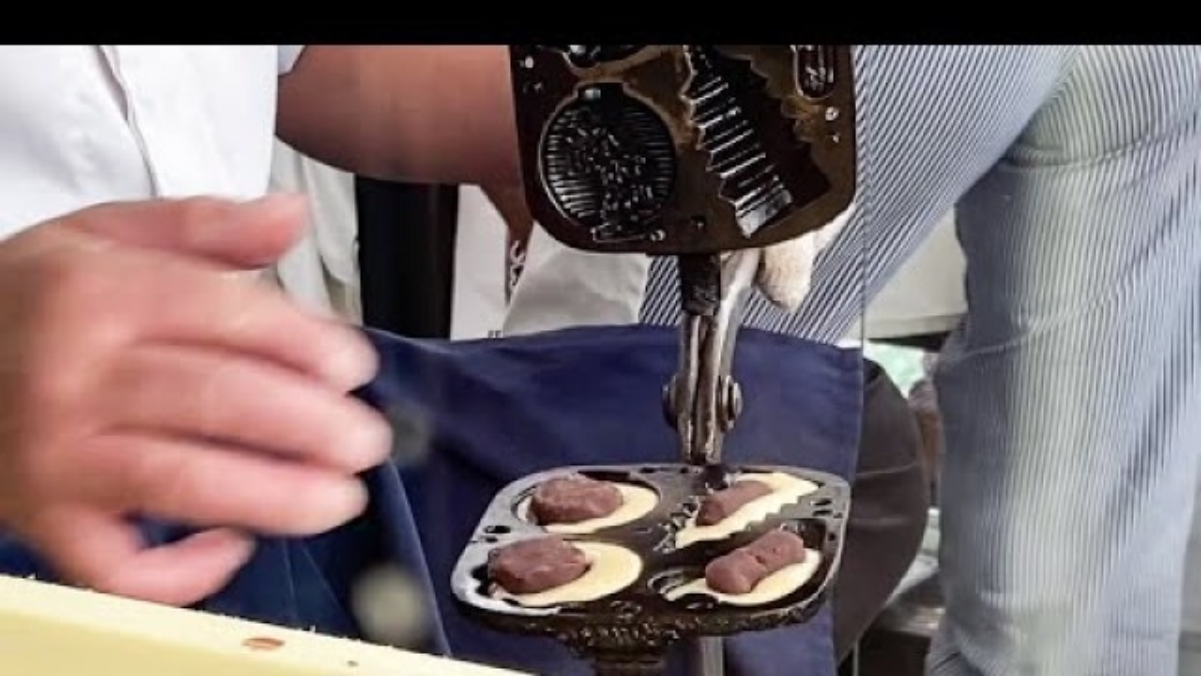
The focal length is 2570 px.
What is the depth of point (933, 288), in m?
1.477
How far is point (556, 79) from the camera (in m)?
1.117
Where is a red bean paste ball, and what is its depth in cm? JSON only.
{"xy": [537, 564], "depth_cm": 116.7}
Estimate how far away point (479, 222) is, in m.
1.294
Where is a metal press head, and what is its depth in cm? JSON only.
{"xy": [684, 143], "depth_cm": 115.3}
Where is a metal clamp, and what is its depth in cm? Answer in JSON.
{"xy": [708, 352], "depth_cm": 130.5}
